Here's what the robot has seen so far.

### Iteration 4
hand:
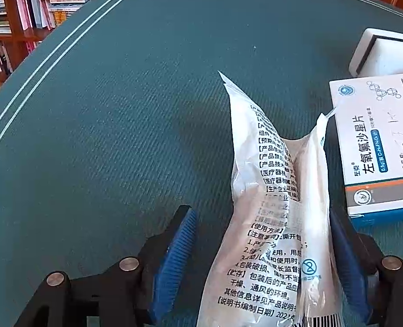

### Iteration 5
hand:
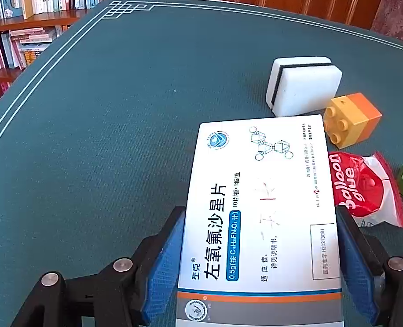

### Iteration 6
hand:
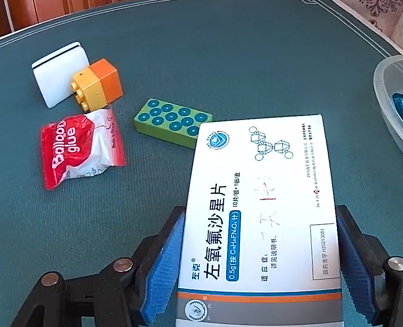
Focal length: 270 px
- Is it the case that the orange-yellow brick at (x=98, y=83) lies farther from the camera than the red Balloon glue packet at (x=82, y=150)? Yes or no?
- yes
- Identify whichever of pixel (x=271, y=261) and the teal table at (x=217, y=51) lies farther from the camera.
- the teal table at (x=217, y=51)
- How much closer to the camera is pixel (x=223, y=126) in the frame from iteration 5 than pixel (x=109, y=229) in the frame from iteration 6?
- 4.4 centimeters
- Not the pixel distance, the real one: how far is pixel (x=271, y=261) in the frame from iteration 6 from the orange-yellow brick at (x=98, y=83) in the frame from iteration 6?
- 21.1 centimeters
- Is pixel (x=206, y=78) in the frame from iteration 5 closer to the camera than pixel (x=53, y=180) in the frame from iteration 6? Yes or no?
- no
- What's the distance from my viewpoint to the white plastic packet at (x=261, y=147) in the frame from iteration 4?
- 10.9 centimeters
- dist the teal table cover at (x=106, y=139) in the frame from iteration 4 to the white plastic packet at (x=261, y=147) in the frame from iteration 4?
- 9.8 centimeters
